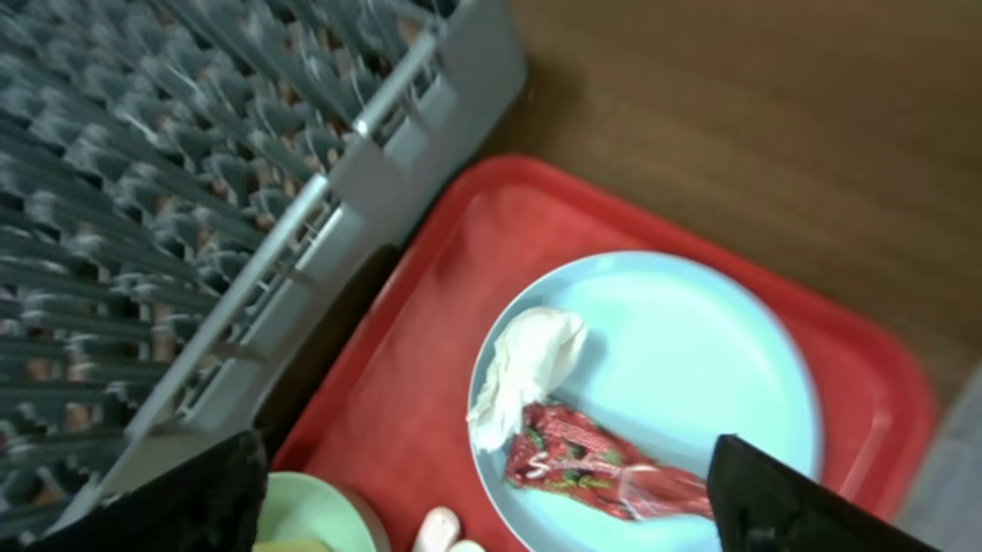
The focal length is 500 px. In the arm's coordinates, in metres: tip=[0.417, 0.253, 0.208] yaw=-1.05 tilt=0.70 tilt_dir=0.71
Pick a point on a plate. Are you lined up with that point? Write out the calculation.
Plate: at (691, 374)
Going straight down, the gripper lands at: (541, 423)
Error right in the image ~ 0.086 m
Error up in the image ~ 0.027 m
Image right, in the arm's axes = (cos(yaw), sin(yaw)) = (cos(-1.05), sin(-1.05)) = (0.498, -0.867)
Image up, in the arm's axes = (-sin(yaw), cos(yaw)) = (0.867, 0.498)
Move = error right * image right + error up * image up = 0.086 * (0.498, -0.867) + 0.027 * (0.867, 0.498) = (0.066, -0.061) m
Goal = tip + move = (0.417, 0.253) + (0.066, -0.061) = (0.483, 0.192) m
Length of the move = sqrt(0.066**2 + (-0.061)**2) = 0.090 m
Lined up (within 0.02 m)? 0.090 >= 0.02, so no
